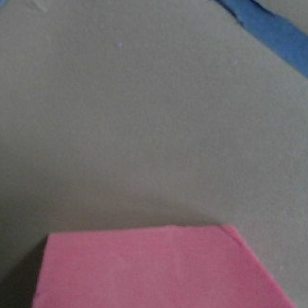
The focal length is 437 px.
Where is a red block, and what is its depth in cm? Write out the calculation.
Location: (170, 294)
Endpoints: (35, 292), (283, 292)
Size in the image = 283 - 35 = 248 px
Real size ≈ 6.2 cm
Depth = focal length · real size / size in the image = 437 · 6.2 / 248 = 10.9 cm
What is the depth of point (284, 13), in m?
0.135
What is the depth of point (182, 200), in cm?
14.6
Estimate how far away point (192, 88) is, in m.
0.139
